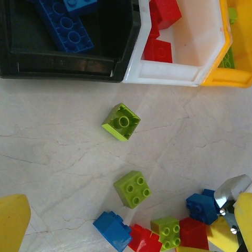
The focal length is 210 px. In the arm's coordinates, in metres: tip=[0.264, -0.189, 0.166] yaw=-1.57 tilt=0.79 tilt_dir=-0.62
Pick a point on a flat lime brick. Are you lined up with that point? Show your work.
Flat lime brick: at (132, 189)
Spot straight below the gripper: (61, 179)
Gap right in the image ≈ 0.073 m
Gap up in the image ≈ -0.013 m
Image right, in the arm's axes = (cos(yaw), sin(yaw)) = (cos(-1.57), sin(-1.57)) = (0.001, -1.000)
Image up, in the arm's axes = (-sin(yaw), cos(yaw)) = (1.000, 0.001)
Move = gap right × image right + gap up × image up = 0.073 × (0.001, -1.000) + (-0.013) × (1.000, 0.001) = (-0.013, -0.073) m
Target = tip + move = (0.264, -0.189) + (-0.013, -0.073) = (0.251, -0.262) m
Length of the move = √((-0.013)² + (-0.073)²) = 0.074 m
Lined up (within 0.02 m)? 0.074 ≥ 0.02, so no
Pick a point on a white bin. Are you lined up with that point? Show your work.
White bin: at (196, 37)
Spot straight below the gripper: (61, 179)
Gap right in the image ≈ 0.155 m
Gap up in the image ≈ 0.182 m
Image right, in the arm's axes = (cos(yaw), sin(yaw)) = (cos(-1.57), sin(-1.57)) = (0.001, -1.000)
Image up, in the arm's axes = (-sin(yaw), cos(yaw)) = (1.000, 0.001)
Move = gap right × image right + gap up × image up = 0.155 × (0.001, -1.000) + 0.182 × (1.000, 0.001) = (0.182, -0.155) m
Target = tip + move = (0.264, -0.189) + (0.182, -0.155) = (0.446, -0.344) m
Length of the move = √(0.182² + (-0.155)²) = 0.239 m
Lined up (within 0.02 m)? 0.239 ≥ 0.02, so no
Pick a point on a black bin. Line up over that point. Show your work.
Black bin: at (18, 63)
Spot straight below the gripper: (61, 179)
Gap right in the image ≈ -0.049 m
Gap up in the image ≈ 0.104 m
Image right, in the arm's axes = (cos(yaw), sin(yaw)) = (cos(-1.57), sin(-1.57)) = (0.001, -1.000)
Image up, in the arm's axes = (-sin(yaw), cos(yaw)) = (1.000, 0.001)
Move = gap right × image right + gap up × image up = -0.049 × (0.001, -1.000) + 0.104 × (1.000, 0.001) = (0.104, 0.049) m
Target = tip + move = (0.264, -0.189) + (0.104, 0.049) = (0.368, -0.140) m
Length of the move = √(0.104² + 0.049²) = 0.115 m
Lined up already (within 0.02 m)? 0.115 ≥ 0.02, so no
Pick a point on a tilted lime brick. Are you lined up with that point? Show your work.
Tilted lime brick: at (121, 122)
Spot straight below the gripper: (61, 179)
Gap right in the image ≈ 0.064 m
Gap up in the image ≈ 0.065 m
Image right, in the arm's axes = (cos(yaw), sin(yaw)) = (cos(-1.57), sin(-1.57)) = (0.001, -1.000)
Image up, in the arm's axes = (-sin(yaw), cos(yaw)) = (1.000, 0.001)
Move = gap right × image right + gap up × image up = 0.064 × (0.001, -1.000) + 0.065 × (1.000, 0.001) = (0.065, -0.064) m
Target = tip + move = (0.264, -0.189) + (0.065, -0.064) = (0.329, -0.253) m
Length of the move = √(0.065² + (-0.064)²) = 0.091 m
Lined up (within 0.02 m)? 0.091 ≥ 0.02, so no
